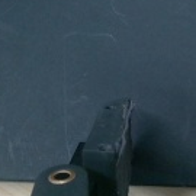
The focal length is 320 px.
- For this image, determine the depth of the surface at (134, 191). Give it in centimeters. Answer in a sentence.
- From the viewpoint of this photo, the surface at (134, 191) is 14.0 centimeters away.
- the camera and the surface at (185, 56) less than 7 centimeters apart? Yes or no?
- no
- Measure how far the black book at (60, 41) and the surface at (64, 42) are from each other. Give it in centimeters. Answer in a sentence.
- The direct distance between the black book at (60, 41) and the surface at (64, 42) works out to 0.3 centimeters.
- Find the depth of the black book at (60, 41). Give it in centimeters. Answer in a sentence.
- The camera sees the black book at (60, 41) at a depth of 15.9 centimeters.
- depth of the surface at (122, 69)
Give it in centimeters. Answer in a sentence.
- Seen from the camera, the surface at (122, 69) lies at a depth of 13.9 centimeters.
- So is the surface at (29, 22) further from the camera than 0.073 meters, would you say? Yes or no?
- yes
